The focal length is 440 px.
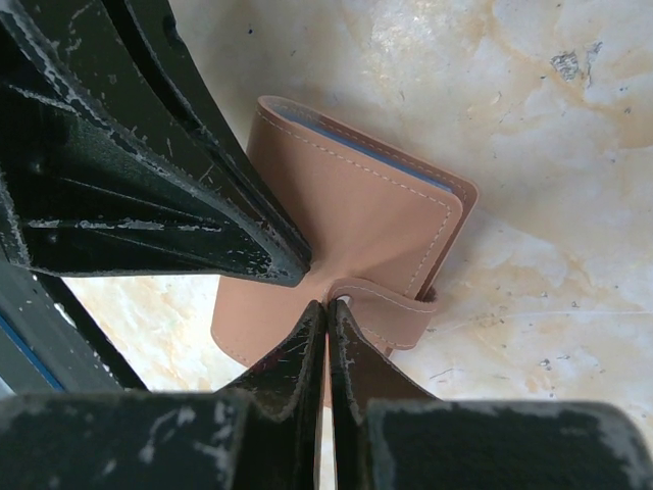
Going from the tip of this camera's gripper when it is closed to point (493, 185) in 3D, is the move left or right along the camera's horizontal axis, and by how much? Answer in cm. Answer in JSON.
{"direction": "right", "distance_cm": 5.2}

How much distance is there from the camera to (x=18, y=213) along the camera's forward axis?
106mm

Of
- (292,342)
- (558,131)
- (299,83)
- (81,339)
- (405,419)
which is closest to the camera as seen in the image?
(405,419)

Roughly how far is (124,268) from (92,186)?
28 millimetres

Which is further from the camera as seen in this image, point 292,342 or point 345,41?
point 345,41

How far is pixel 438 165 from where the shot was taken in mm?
142

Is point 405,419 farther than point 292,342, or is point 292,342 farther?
point 292,342

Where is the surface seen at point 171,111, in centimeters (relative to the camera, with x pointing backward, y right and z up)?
(-10.7, -3.7, 3.2)

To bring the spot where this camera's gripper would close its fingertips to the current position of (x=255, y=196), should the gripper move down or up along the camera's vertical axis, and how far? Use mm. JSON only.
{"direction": "up", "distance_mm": 35}

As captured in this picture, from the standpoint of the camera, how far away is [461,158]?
138 millimetres

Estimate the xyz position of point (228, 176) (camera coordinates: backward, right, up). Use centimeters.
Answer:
(-11.9, -2.6, 1.8)

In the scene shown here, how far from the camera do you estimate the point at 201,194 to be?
0.11 metres

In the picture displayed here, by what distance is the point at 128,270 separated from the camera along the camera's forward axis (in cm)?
13.4

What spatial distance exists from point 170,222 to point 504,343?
0.12 meters

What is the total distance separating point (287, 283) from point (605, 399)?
122 millimetres

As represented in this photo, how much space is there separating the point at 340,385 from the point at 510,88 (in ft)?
0.32

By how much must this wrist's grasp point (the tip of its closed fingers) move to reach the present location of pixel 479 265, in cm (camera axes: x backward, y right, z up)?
(-0.3, 5.2, 1.4)

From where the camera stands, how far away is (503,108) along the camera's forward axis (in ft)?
0.42

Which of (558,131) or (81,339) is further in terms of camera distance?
(81,339)

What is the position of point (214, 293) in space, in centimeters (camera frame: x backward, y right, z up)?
(-21.0, -5.3, -2.3)

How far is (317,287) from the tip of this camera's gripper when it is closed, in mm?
10

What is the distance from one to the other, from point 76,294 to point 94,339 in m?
0.03

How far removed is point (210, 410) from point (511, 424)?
0.02 metres

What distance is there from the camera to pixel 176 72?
0.10 meters

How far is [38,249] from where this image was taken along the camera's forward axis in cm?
12.2

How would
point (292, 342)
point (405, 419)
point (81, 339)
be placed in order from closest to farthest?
point (405, 419) < point (292, 342) < point (81, 339)

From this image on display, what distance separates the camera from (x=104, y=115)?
0.08m
